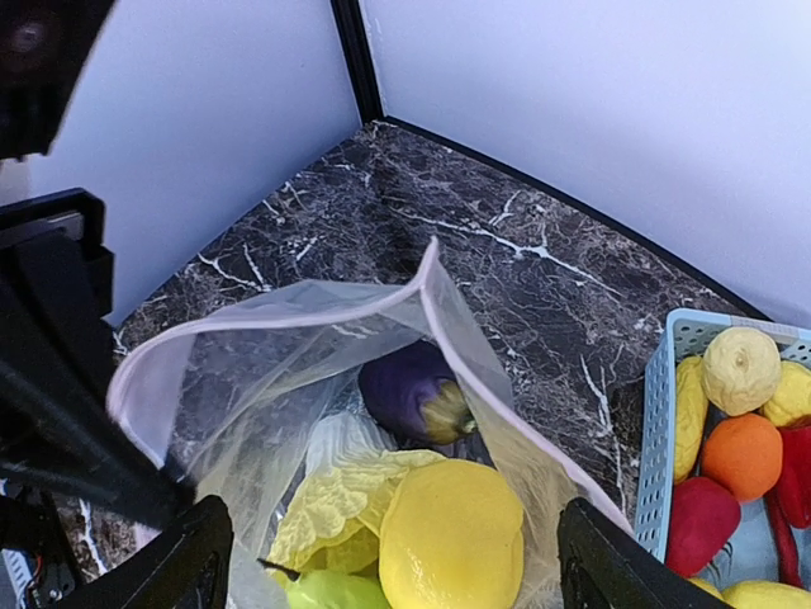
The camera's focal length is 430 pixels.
Question: What's the approach-axis offset to the orange from the fingertips (centimeters)? Digits only.
Answer: 10.8

Question: lateral delta fingertips to the orange
In centimeters, please. Digits only. Positive means right.
Answer: 26.4

Question: Please say if the yellow fruit at column 741, row 358 is on the left or right of the tool.
Answer: right

Question: Would the yellow fruit at column 741, row 358 remain out ahead of the end effector after it moves 20 cm forward?
Answer: no

